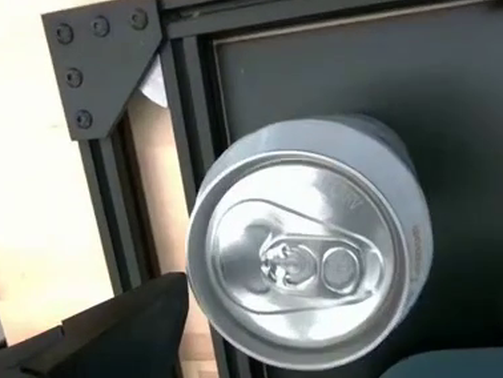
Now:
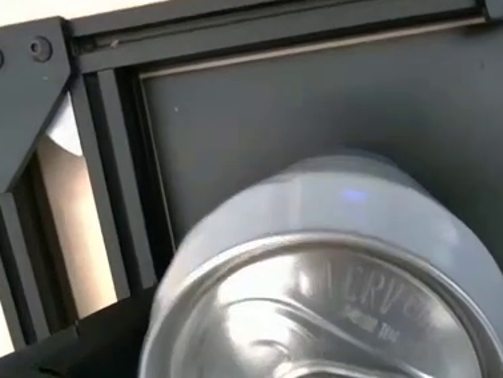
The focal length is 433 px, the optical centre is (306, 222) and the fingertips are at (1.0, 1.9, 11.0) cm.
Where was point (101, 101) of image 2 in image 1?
[184, 63]
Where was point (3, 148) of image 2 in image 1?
[105, 100]
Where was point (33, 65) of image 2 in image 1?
[133, 33]
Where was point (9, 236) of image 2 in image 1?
[107, 172]
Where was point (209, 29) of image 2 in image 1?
[272, 3]
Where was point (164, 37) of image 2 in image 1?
[235, 10]
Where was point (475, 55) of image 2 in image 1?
[499, 27]
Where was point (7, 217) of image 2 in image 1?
[105, 157]
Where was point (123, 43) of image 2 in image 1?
[202, 14]
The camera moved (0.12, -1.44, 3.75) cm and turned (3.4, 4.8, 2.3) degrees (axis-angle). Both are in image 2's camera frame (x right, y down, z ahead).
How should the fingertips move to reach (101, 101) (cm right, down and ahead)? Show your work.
Match in image 1: (184, 63)
Lens distortion: small
Without the rotation = (184, 63) rotated by (-3.4, -4.8, -2.3) degrees = (141, 93)
Parallax in x = 141 - 101 = 40 px
Pixels from centre = 141 - 306 = -165 px
Depth = (focal length × move right - pixels from centre × move ahead) / parallax = (433 × 0.12 - (-165) × 3.75) / 40 = (51.96 - (-618.75)) / 40 = 670.71 / 40 = 16.8 cm
Right of the camera = (x - centre x) × depth / focal length = (101 - 306) × 16.8 / 433 = -8.0 cm
Down from the camera = (y - centre y) × depth / focal length = (101 - 222) × 16.8 / 433 = -4.7 cm
Offset = (right, down, depth) - fingertips = (-8.0, -4.7, 16.8) - (1.0, 1.9, 11.0) = (-9.0, -6.6, 5.8) cm
Between the fingers? no
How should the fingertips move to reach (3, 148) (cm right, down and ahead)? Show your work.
Match in image 1: (105, 100)
Lens distortion: small
Without the rotation = (105, 100) rotated by (-3.4, -4.8, -2.3) degrees = (58, 132)
Parallax in x = 58 - 3 = 55 px
Pixels from centre = 58 - 306 = -248 px
Depth = (focal length × move right - pixels from centre × move ahead) / parallax = (433 × 0.12 - (-248) × 3.75) / 55 = (51.96 - (-930)) / 55 = 981.96 / 55 = 17.9 cm
Right of the camera ≈ -12.7 cm
Down from the camera ≈ -3.1 cm
Offset = (right, down, depth) - fingertips = (-12.7, -3.1, 17.9) - (1.0, 1.9, 11.0) = (-13.7, -5.0, 6.9) cm
Between the fingers? no
